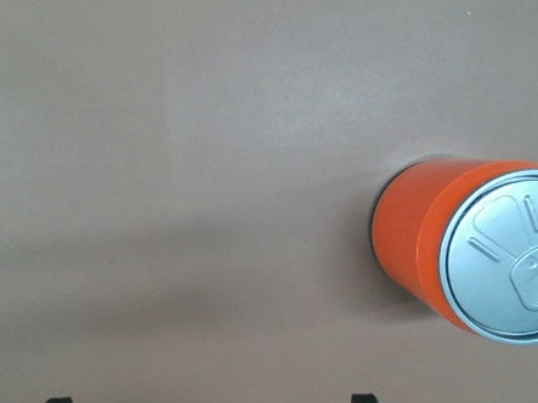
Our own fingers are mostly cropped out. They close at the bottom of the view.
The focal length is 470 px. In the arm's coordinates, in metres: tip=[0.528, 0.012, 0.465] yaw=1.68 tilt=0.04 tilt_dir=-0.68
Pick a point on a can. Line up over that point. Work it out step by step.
Can: at (504, 244)
Going straight down, the gripper lands at: (242, 226)
Offset right in the picture ~ 0.247 m
Offset up in the picture ~ 0.005 m (measured parallel to the ground, though from here the point appears below the landing spot)
Picture right, in the arm's axes = (cos(yaw), sin(yaw)) = (cos(1.68), sin(1.68)) = (-0.109, 0.994)
Picture up, in the arm's axes = (-sin(yaw), cos(yaw)) = (-0.994, -0.109)
Move = offset right * picture right + offset up * picture up = 0.247 * (-0.109, 0.994) + 0.005 * (-0.994, -0.109) = (-0.032, 0.245) m
New position = tip + move = (0.528, 0.012) + (-0.032, 0.245) = (0.496, 0.257) m
Length of the move = sqrt((-0.032)**2 + 0.245**2) = 0.247 m
Lined up before moving (within 0.02 m)? 0.247 >= 0.02, so no
